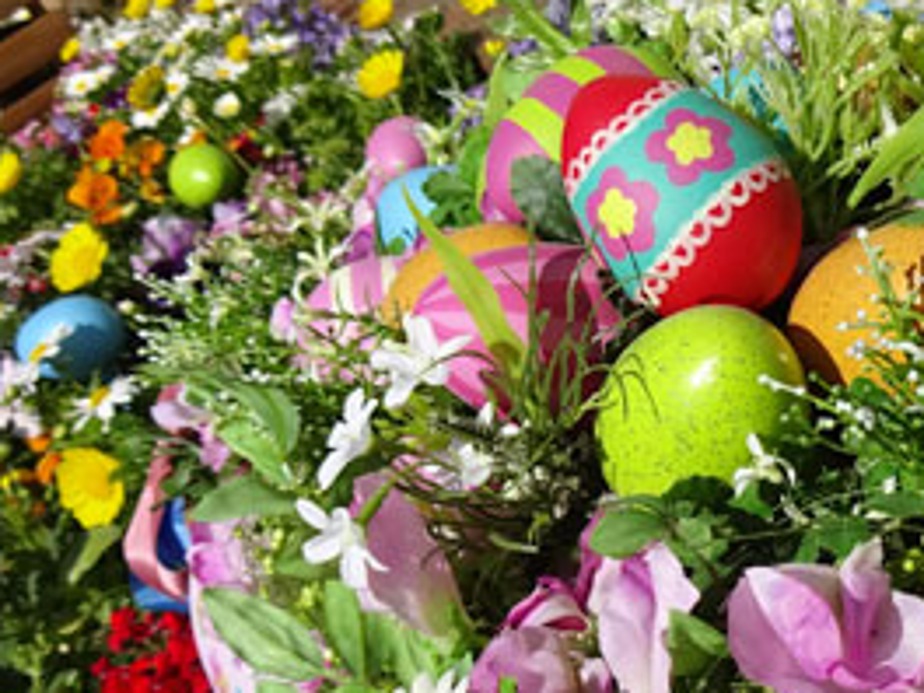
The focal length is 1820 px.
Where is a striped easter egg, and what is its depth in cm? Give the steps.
Pixel: (544, 124)
Opposite edges: (481, 215), (610, 43)
Size in pixels = sqrt((610 - 481)^2 + (215 - 43)^2) = 215 px
Physical size: about 5.8 cm
Distance from the camera = focal length * physical size / size in pixels = 1820 * 5.8 / 215 = 49.1 cm
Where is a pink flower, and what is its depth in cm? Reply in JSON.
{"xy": [862, 652], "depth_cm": 33.1}
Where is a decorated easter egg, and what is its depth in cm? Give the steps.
Pixel: (680, 194)
Opposite edges: (579, 96), (782, 292)
Size in pixels = sqrt((782 - 579)^2 + (292 - 96)^2) = 282 px
Physical size: about 6.6 cm
Distance from the camera = focal length * physical size / size in pixels = 1820 * 6.6 / 282 = 42.6 cm
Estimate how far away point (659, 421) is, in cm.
39.8
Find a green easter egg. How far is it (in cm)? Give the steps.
Pixel: (694, 397)
Opposite edges: (607, 463), (782, 334)
Size in pixels = sqrt((782 - 607)^2 + (463 - 334)^2) = 217 px
Physical size: about 4.7 cm
Distance from the camera = focal length * physical size / size in pixels = 1820 * 4.7 / 217 = 39.4 cm
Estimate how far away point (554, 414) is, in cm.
43.8
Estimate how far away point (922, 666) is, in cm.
33.3
